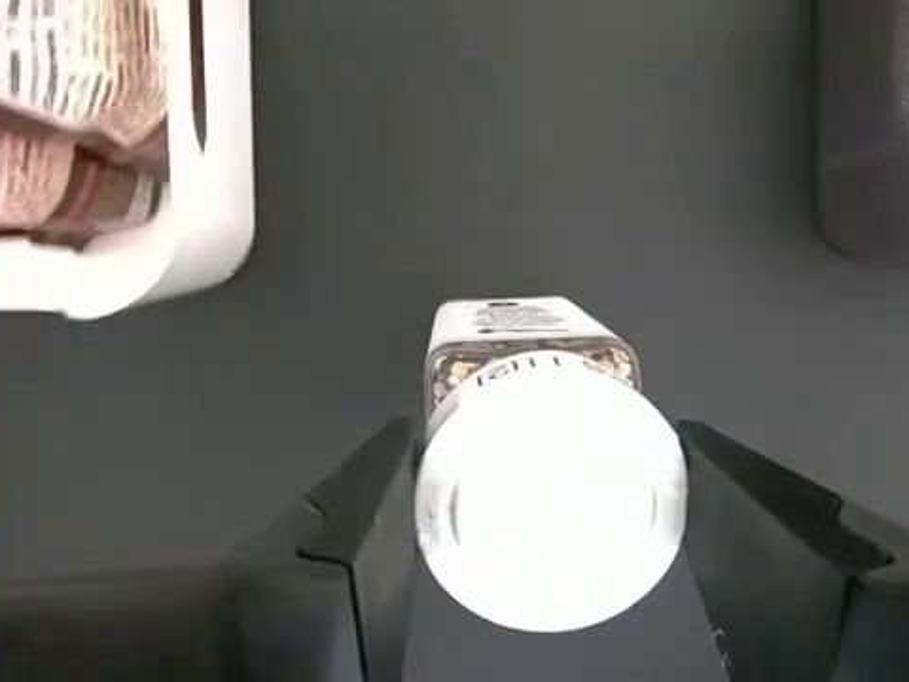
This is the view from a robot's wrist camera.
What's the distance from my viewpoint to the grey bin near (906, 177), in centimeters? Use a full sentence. The depth of the grey bin near (906, 177) is 17.8 centimeters.
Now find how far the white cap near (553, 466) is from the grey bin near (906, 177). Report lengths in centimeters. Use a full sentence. In the real scene, the grey bin near (906, 177) and the white cap near (553, 466) are separated by 15.4 centimeters, point to point.
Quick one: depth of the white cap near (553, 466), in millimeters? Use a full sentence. Seen from the camera, the white cap near (553, 466) lies at a depth of 97 millimeters.
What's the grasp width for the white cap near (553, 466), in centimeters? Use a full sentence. The span of the white cap near (553, 466) from edge to edge is 4.3 centimeters.
